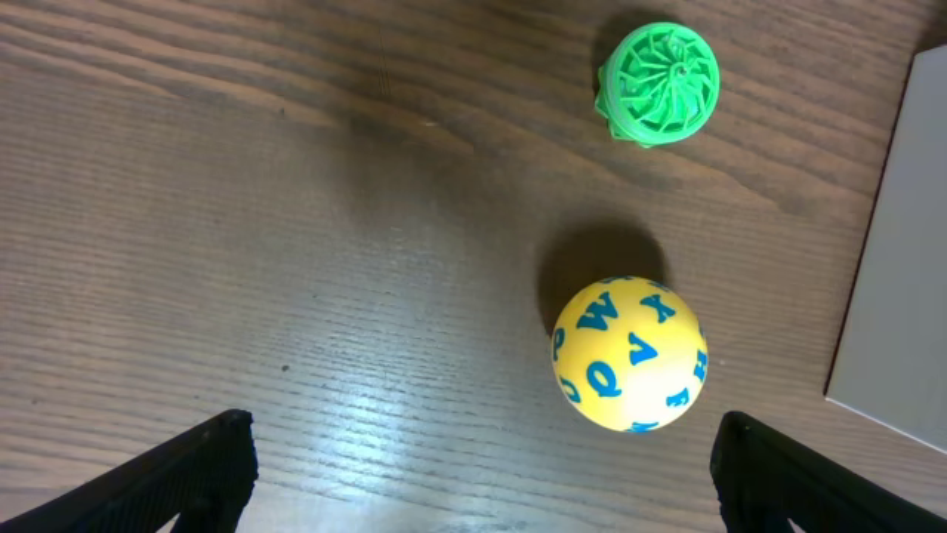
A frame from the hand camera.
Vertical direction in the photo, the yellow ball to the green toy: up.
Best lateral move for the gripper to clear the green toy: left.
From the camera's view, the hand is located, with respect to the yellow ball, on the left.
